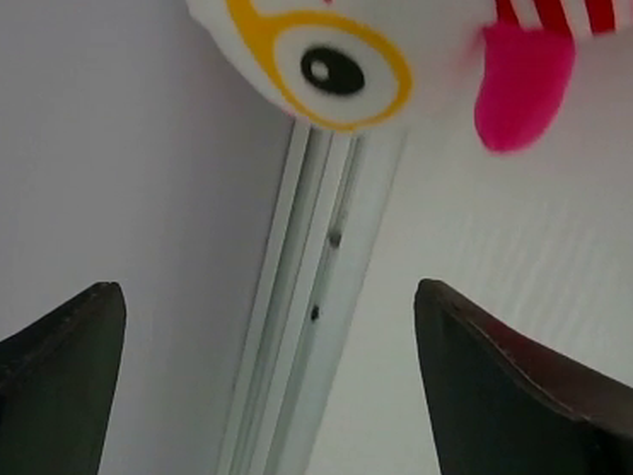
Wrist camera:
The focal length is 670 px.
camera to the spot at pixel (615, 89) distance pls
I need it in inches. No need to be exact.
roughly 9 inches
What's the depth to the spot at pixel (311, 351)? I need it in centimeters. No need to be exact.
roughly 34 centimeters
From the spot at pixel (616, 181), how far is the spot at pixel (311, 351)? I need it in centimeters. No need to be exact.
roughly 17 centimeters
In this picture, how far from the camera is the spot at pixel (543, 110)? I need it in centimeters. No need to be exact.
roughly 20 centimeters
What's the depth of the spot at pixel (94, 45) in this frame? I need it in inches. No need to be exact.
roughly 9 inches
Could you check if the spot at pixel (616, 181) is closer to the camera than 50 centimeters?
yes
